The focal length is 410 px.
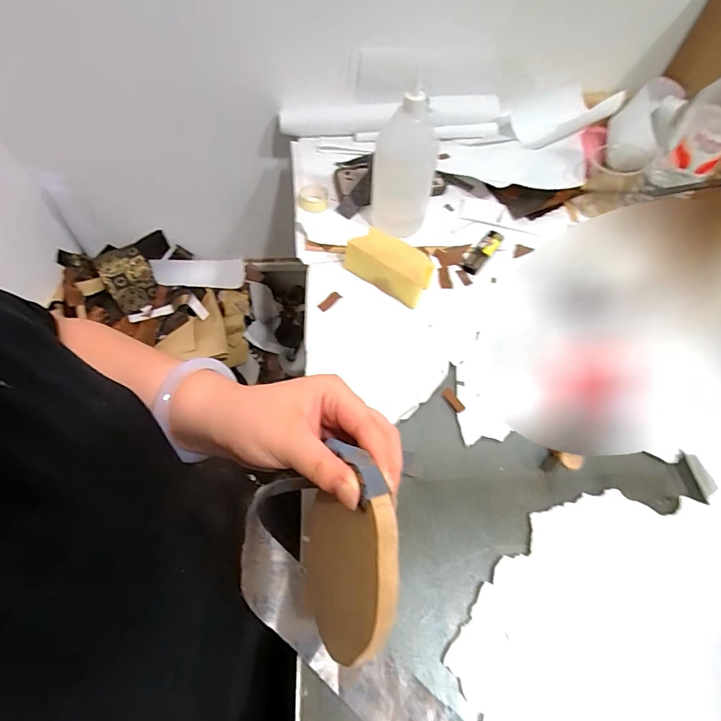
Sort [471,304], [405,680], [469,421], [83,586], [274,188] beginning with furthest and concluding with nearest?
[274,188] → [471,304] → [469,421] → [405,680] → [83,586]

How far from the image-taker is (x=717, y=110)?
444mm

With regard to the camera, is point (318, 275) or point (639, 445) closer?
point (639, 445)

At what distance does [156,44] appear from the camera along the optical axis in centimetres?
56.4

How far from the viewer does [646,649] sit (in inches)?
13.39

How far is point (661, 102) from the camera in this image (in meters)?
0.591

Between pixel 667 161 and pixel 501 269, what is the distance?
0.722 ft

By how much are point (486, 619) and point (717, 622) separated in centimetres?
20.0

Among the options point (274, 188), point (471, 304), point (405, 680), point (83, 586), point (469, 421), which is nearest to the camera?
point (83, 586)

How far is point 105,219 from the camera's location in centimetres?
88.1

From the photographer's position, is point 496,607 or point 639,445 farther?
point 639,445

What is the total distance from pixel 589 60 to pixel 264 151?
560mm

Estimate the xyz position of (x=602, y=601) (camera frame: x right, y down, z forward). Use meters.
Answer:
(0.214, 0.212, 0.357)

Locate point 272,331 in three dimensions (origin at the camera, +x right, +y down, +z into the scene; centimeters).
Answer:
(-21.7, -7.1, 99.9)

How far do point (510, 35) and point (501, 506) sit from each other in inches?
24.81

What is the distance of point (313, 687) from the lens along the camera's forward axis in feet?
1.046

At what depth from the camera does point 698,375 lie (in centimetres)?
45.7

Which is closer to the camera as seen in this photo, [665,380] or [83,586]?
[83,586]

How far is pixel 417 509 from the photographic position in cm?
39.2

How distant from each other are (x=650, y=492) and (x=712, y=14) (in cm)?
64.0

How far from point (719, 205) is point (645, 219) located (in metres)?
0.073

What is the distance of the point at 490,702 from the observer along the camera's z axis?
31.8 cm

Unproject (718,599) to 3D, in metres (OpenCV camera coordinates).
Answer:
(0.315, 0.210, 0.357)
